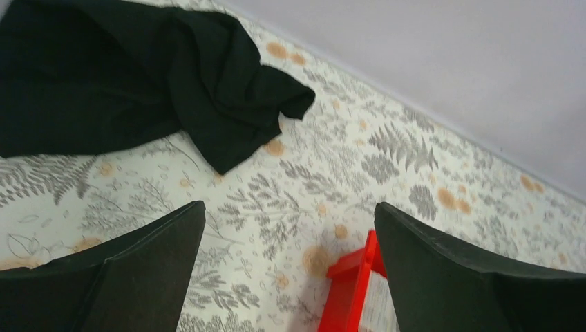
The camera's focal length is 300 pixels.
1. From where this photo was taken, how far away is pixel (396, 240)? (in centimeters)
11.8 centimeters
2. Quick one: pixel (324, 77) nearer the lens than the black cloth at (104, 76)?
No
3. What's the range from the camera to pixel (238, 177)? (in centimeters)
36.1 centimeters
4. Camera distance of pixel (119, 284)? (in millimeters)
76 millimeters
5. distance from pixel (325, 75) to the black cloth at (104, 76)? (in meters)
0.350 meters
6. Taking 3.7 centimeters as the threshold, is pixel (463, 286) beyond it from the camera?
Yes
